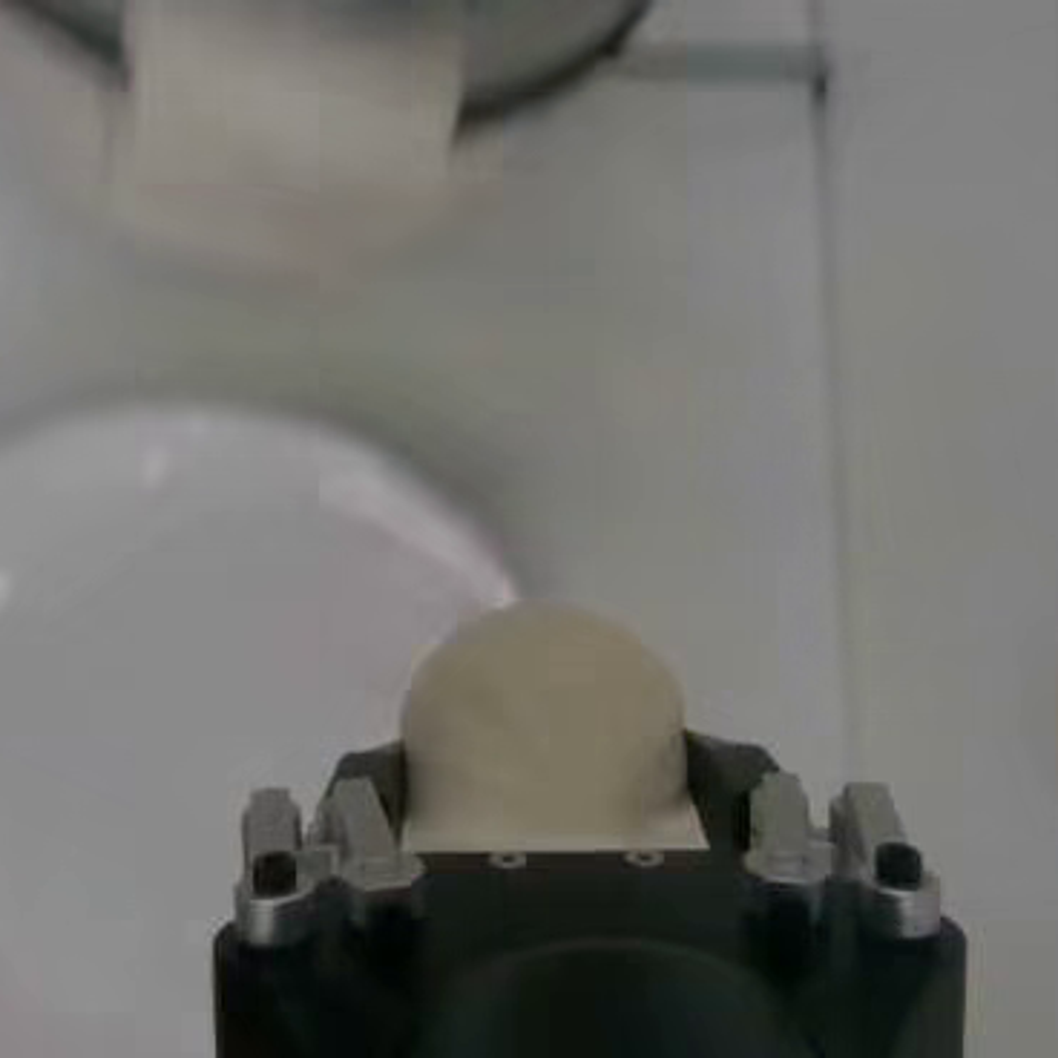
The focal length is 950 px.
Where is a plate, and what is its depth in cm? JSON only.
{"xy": [73, 720], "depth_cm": 37.6}
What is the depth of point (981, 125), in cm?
46.0
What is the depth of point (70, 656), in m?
0.377
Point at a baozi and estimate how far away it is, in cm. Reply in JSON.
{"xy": [541, 723], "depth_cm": 21.5}
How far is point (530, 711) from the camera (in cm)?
21.6
